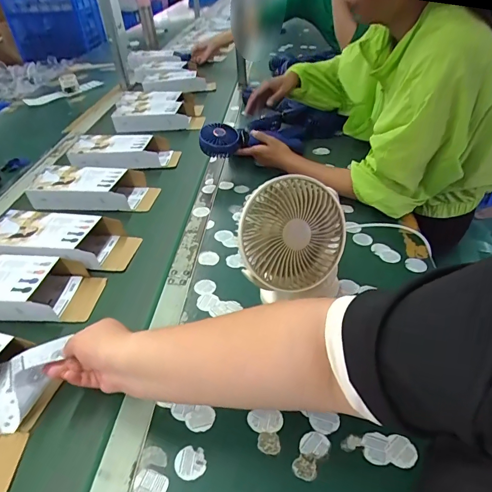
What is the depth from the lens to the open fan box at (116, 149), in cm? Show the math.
Edge pixels: (66, 152), (181, 152)
True span across the view ≈ 27.4 cm
Span in the image = 181 - 66 = 115 px
Focal length ≈ 380 px
Depth = focal length · true span / span in the image = 380 · 27.4 / 115 = 90.5 cm
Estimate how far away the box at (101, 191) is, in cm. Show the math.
Edge pixels: (27, 188), (160, 191)
True span across the view ≈ 27.7 cm
Span in the image = √((160 - 27)² + (191 - 188)²) = 133 px
Depth = focal length · true span / span in the image = 380 · 27.7 / 133 = 79.1 cm
